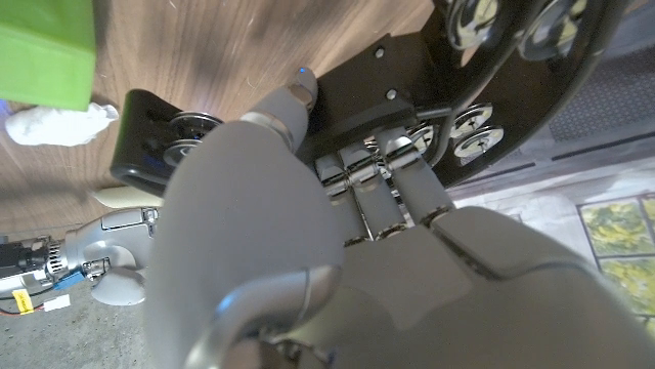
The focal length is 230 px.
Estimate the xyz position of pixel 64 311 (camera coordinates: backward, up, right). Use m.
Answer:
(-0.583, -0.284, -0.658)

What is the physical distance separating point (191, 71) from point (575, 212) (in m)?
0.52

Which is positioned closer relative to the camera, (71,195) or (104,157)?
(104,157)

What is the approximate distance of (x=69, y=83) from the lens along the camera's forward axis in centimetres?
12.9

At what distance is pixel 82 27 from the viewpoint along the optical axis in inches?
4.65

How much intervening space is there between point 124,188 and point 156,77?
27.8 cm

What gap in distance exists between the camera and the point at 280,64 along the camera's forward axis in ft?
0.76

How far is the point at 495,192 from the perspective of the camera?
394 millimetres

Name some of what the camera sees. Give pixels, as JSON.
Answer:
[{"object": "green block", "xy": [46, 51]}]

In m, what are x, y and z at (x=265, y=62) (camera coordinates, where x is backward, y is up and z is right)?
(-0.225, 0.116, -0.056)

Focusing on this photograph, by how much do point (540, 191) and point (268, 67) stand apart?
1.407 ft

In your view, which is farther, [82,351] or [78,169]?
[82,351]

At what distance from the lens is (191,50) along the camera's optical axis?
19.2 cm

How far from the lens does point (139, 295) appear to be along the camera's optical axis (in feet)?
1.08

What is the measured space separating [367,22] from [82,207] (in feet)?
1.83

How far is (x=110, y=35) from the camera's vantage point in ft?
0.54

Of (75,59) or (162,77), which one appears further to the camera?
(162,77)

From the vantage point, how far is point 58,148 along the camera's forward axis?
0.854ft
